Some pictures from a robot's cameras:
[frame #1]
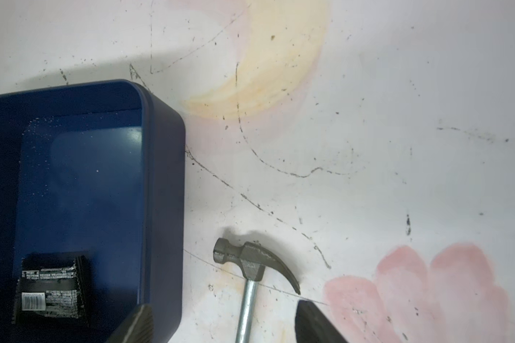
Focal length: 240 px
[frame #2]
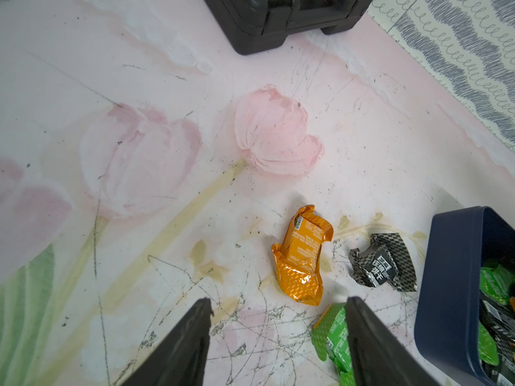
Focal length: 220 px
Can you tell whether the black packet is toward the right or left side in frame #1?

left

